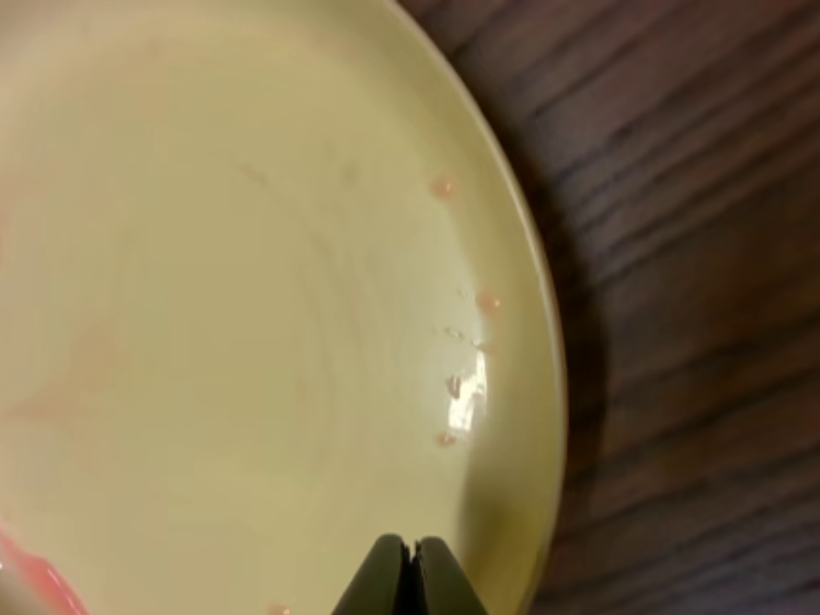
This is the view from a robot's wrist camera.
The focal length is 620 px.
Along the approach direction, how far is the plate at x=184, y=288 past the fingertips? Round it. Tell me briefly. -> Close to 5 cm.
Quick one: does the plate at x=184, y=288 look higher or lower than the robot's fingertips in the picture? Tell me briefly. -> The plate at x=184, y=288 is higher in the picture.
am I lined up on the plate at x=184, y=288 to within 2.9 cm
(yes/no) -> no
